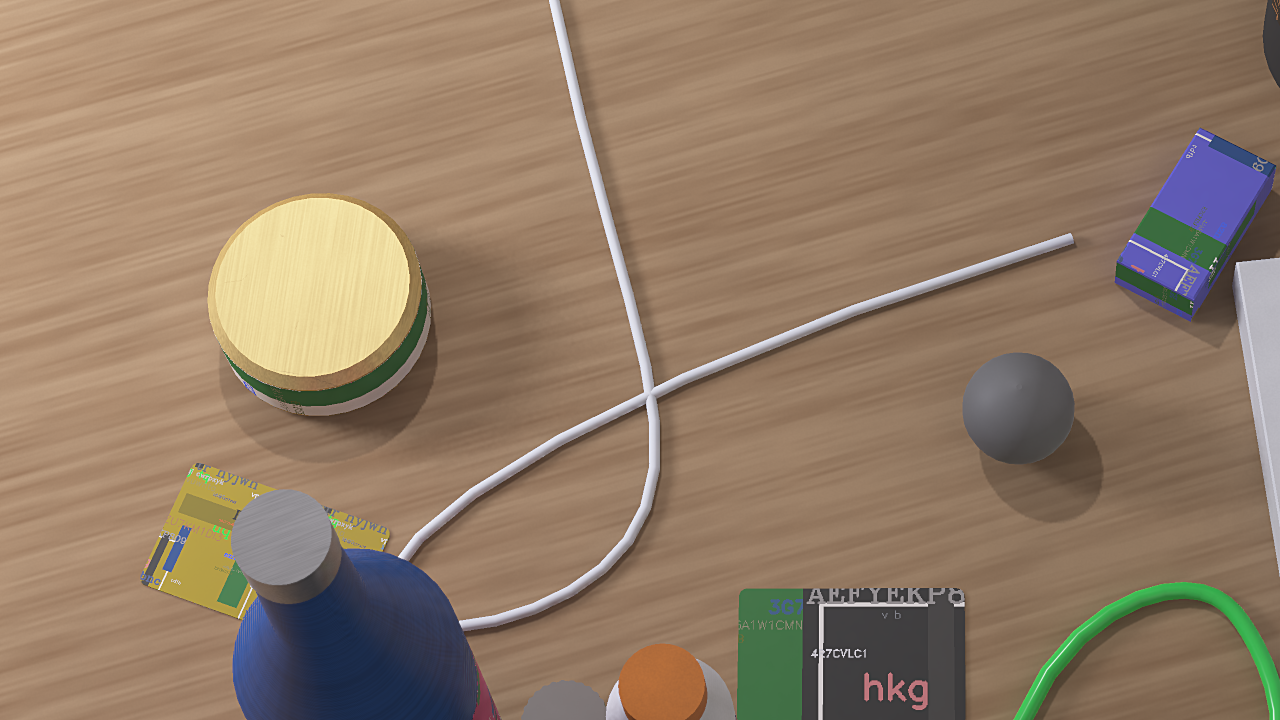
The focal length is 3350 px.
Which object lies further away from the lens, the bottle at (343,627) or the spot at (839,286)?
the spot at (839,286)

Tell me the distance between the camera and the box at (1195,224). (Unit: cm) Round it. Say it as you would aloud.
one hundred thirty centimetres

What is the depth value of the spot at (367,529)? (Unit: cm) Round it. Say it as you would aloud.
one hundred thirty-one centimetres

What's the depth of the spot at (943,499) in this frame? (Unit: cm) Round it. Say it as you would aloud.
one hundred twenty-nine centimetres

